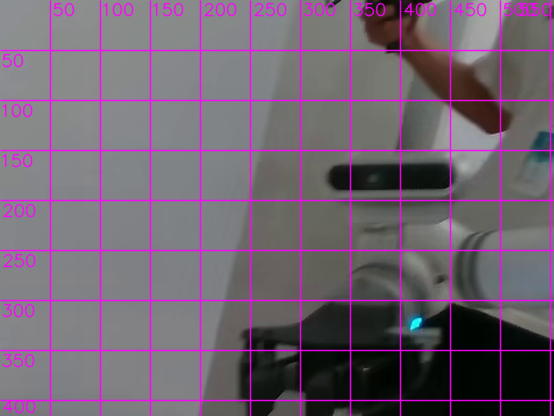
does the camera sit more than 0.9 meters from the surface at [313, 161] yes
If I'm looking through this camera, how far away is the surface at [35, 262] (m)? approximately 0.75 meters
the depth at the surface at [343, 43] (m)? approximately 1.84 meters
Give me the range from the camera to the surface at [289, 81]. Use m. approximately 1.84 meters
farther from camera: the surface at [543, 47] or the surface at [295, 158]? the surface at [295, 158]
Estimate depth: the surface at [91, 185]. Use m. approximately 0.75 meters
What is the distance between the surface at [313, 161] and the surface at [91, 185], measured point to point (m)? approximately 1.15 meters
